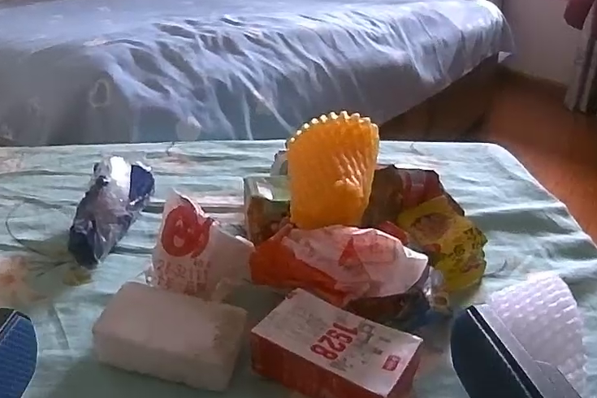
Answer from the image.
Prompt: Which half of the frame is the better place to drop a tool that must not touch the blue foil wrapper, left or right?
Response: right

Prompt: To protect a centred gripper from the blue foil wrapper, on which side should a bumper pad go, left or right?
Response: left

